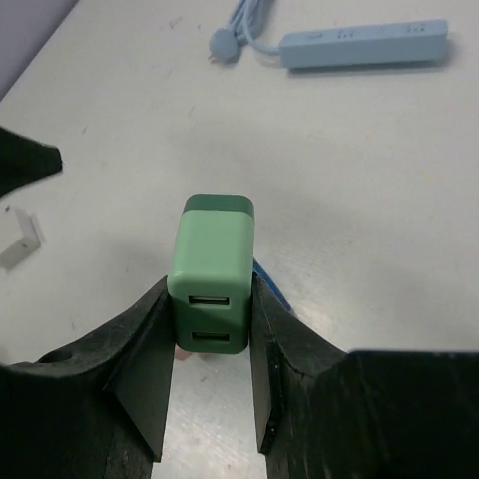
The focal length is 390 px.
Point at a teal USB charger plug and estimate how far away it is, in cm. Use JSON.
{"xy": [213, 258], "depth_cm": 12.2}
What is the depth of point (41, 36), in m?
0.692
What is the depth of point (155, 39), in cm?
59.0
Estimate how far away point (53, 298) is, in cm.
45.3
